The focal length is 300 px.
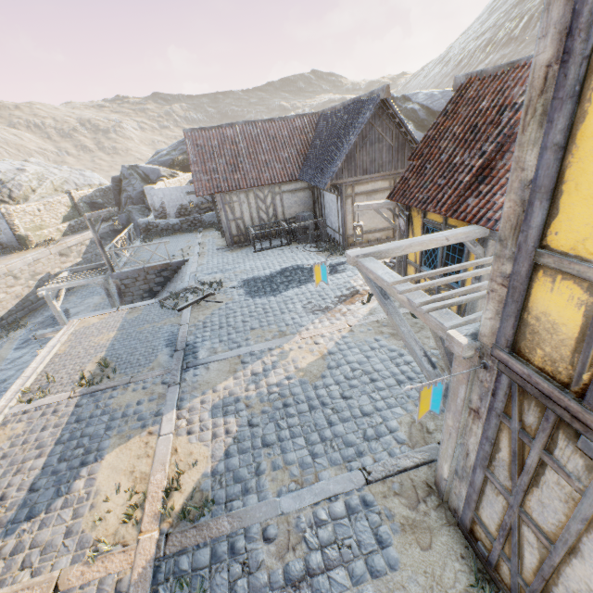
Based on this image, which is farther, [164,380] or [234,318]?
[234,318]

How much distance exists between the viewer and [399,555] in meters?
3.87

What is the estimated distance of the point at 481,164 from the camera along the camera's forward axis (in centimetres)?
640

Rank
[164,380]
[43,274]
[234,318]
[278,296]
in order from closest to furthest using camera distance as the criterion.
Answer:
[164,380]
[234,318]
[278,296]
[43,274]

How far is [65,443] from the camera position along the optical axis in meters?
6.14

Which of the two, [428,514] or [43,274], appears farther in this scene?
[43,274]

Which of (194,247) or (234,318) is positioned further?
(194,247)

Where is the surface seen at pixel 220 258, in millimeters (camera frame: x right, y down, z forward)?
(-3893, -1911, 15102)

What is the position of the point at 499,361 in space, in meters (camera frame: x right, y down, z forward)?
(1.83, 0.59, 2.67)

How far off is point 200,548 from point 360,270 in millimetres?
4940

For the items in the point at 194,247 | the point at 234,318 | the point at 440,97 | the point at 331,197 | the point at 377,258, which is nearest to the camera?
the point at 377,258

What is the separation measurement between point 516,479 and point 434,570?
1.93m

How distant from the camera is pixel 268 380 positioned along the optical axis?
700 cm

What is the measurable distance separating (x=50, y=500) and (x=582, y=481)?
7.32 metres

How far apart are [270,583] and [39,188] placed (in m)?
39.0

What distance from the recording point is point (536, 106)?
1.93m

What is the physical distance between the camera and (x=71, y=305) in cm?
2055

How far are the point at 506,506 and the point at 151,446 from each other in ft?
18.9

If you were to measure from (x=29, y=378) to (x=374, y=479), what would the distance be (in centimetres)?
933

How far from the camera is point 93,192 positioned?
29156mm

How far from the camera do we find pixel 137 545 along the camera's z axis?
430 centimetres

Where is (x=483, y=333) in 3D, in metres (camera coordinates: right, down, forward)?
(1.79, 0.35, 2.84)

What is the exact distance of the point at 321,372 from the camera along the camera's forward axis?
7000 millimetres
